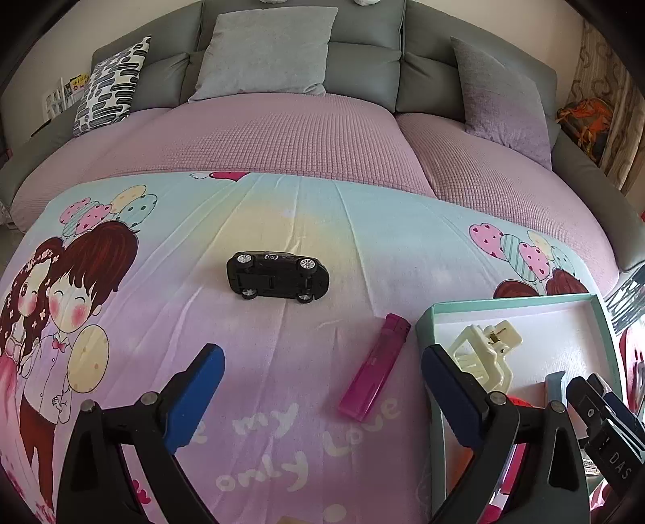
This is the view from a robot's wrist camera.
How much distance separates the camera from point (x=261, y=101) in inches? 18.3 inches
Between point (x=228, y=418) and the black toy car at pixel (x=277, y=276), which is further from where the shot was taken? the black toy car at pixel (x=277, y=276)
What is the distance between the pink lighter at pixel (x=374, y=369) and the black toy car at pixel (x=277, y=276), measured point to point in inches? 3.5 inches
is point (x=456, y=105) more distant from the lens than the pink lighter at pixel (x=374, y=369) yes
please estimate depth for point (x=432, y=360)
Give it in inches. 3.9 inches
